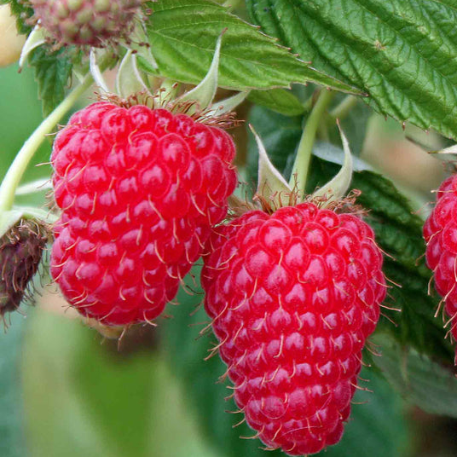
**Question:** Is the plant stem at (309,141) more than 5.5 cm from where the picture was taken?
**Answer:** Yep

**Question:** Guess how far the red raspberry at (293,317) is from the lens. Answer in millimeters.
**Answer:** 118 mm

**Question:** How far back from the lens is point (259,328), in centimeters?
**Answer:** 12 cm

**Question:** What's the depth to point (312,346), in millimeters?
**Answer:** 118 mm

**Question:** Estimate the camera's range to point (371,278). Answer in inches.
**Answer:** 5 in

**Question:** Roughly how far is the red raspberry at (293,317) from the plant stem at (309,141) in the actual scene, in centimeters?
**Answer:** 2 cm

